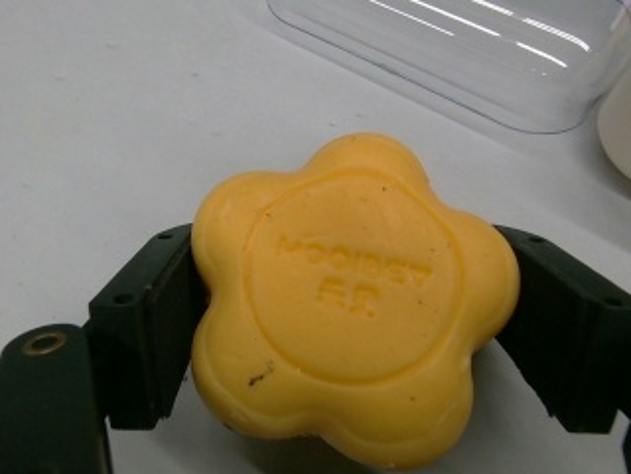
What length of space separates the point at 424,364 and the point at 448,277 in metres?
0.014

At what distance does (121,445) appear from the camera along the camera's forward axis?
0.094 meters

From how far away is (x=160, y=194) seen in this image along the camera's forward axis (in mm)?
126

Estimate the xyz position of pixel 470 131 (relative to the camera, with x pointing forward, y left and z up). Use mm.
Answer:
(140, -50, 34)

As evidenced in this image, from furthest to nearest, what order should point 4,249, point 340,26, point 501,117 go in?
point 340,26, point 501,117, point 4,249

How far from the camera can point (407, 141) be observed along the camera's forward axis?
138 mm

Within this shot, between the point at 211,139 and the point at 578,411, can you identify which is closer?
the point at 578,411

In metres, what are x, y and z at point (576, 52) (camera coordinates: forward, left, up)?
(0.158, -0.096, 0.068)

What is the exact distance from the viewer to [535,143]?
0.138 metres

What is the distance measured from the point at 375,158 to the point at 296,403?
4.2 cm

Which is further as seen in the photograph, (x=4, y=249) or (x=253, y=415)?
(x=4, y=249)

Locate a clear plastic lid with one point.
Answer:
(470, 48)

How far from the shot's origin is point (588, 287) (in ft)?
0.228

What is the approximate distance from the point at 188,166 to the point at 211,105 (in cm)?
2.6

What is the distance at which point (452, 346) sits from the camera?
6.4cm

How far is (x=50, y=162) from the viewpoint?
131 mm

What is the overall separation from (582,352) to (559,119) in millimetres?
101

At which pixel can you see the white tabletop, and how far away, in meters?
(38,129), 0.137 meters

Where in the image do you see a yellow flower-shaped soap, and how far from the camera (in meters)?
(348, 297), 0.066 meters

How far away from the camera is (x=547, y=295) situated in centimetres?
7.5
